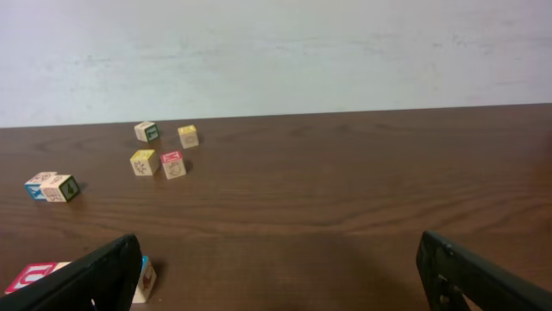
> How far is the small cube seen at (144, 161) displaced sideways from the gripper fingers?
[A] 20.3 centimeters left
[B] 20.3 centimeters right
A
> If the hand keeps moving straight where it points, how far until the fingertips are level with the small cube seen at (144, 161)?
[A] 31.7 centimeters
[B] 21.7 centimeters
A
